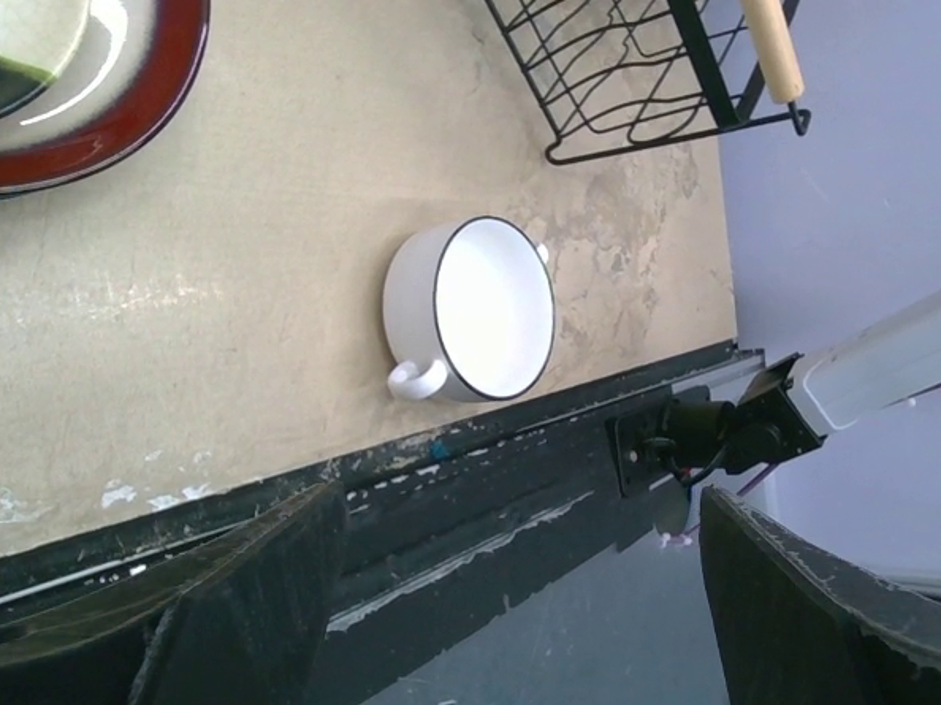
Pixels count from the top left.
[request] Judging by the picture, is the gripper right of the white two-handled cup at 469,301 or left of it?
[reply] right
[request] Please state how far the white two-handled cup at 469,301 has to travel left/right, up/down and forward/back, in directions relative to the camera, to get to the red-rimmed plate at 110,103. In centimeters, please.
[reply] left by 11, up by 5, back by 18
